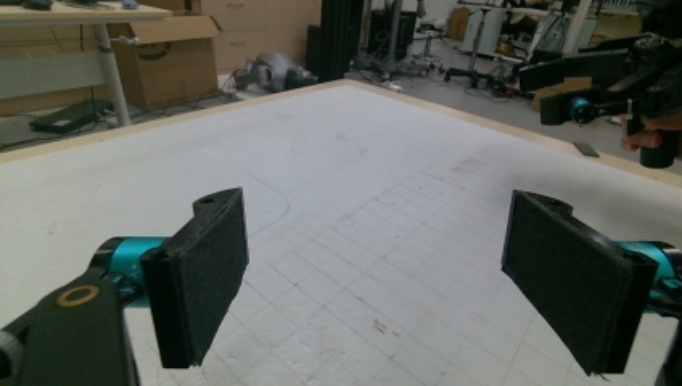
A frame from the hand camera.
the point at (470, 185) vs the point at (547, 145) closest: The point at (470, 185).
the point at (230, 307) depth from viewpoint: 0.197m.
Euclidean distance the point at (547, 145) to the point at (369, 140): 0.276m.
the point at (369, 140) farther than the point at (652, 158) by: 0.107m.
